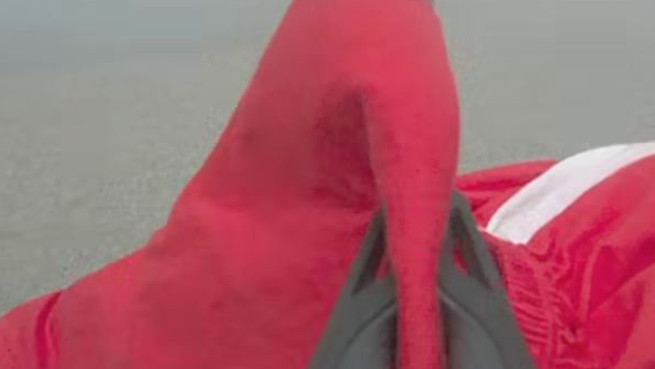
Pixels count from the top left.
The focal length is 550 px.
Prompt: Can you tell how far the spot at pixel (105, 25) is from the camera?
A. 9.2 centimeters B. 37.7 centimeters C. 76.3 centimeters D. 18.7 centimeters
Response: C

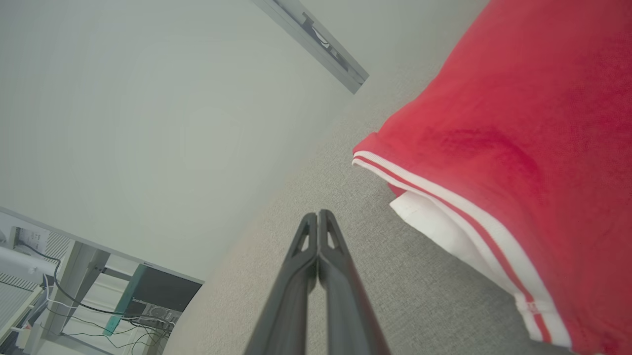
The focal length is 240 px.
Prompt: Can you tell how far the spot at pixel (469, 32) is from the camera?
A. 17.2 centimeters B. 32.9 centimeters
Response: A

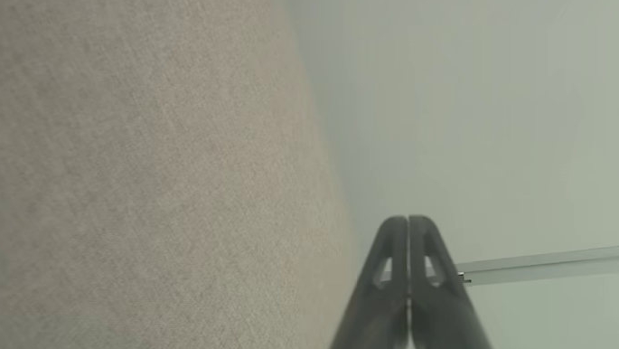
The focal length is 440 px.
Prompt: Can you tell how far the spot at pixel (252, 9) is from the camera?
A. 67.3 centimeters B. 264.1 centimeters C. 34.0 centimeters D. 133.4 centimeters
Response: C

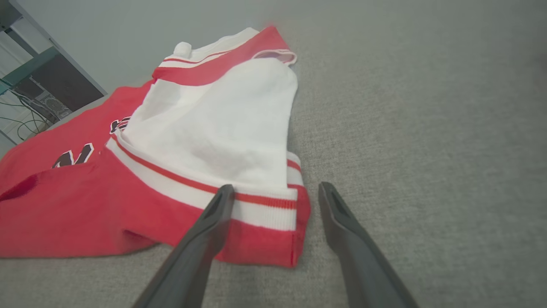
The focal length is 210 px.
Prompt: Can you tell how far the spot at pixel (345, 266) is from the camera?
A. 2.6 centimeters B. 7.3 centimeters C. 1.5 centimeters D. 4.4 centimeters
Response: B

